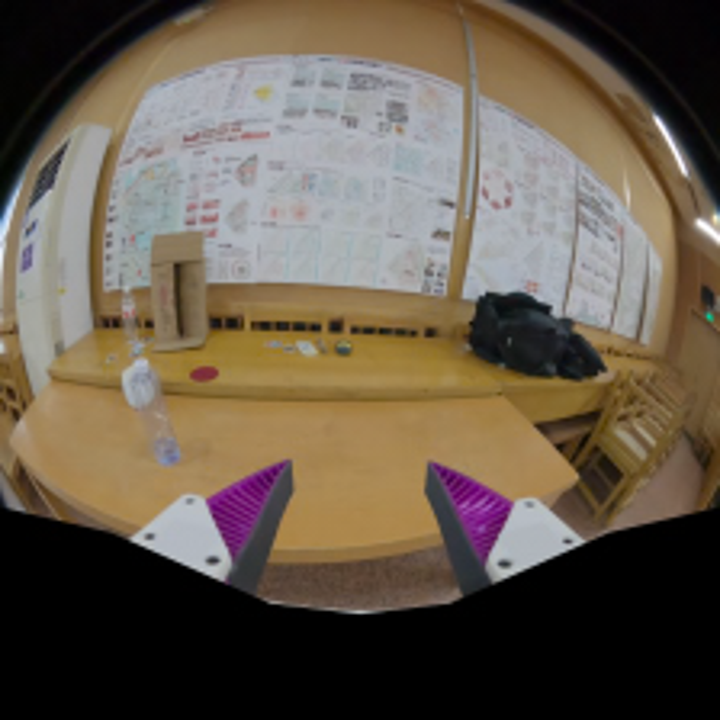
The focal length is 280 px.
> depth of the surface at (274,159)
A: 34.0 inches
B: 57.2 inches
C: 20.3 inches
D: 12.1 inches
A
> distance from camera to the surface at (342,345)?
A: 25.3 inches
B: 58.0 inches
C: 38.3 inches
C
> I'd like the distance from the camera to the table @ (323,451).
A: 48.1 inches
B: 97.5 inches
C: 23.7 inches
C
> Estimate the distance from the camera to the surface at (458,130).
A: 25.4 inches
B: 18.1 inches
C: 12.8 inches
D: 35.8 inches
D
> Depth estimate for the surface at (351,329), please.
A: 23.1 inches
B: 99.7 inches
C: 48.0 inches
C
